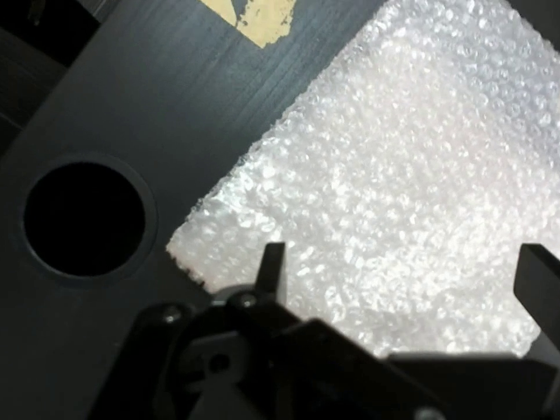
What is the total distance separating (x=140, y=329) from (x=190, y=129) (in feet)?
0.67

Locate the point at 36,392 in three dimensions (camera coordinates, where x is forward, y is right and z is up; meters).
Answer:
(0.299, -0.160, -0.121)

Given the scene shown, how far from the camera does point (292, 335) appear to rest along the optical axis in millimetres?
94

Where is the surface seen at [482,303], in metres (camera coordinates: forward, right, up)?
(0.291, 0.143, -0.066)

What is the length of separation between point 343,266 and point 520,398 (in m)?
0.21

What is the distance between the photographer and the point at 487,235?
291 millimetres

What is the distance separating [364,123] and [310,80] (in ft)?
0.16

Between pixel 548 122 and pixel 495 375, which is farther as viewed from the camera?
pixel 548 122

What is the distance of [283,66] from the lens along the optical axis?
0.949ft

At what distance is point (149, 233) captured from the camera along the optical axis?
293mm

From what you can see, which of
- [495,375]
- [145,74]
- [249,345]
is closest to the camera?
[495,375]

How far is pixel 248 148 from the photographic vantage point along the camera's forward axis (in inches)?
11.47

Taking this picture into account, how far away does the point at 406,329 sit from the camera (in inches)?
11.54

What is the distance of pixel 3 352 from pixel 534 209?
373mm

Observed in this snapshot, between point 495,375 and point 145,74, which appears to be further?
point 145,74

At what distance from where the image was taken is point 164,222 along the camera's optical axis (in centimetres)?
29.4

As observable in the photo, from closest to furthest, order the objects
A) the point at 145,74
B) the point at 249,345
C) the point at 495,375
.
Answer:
the point at 495,375, the point at 249,345, the point at 145,74

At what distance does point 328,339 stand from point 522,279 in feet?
0.31

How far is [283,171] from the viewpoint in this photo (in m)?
0.29

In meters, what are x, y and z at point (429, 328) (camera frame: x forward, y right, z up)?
(0.292, 0.105, -0.084)

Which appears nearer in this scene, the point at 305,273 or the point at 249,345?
the point at 249,345

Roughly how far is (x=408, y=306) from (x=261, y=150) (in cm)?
14.9

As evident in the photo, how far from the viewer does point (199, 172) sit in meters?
0.29
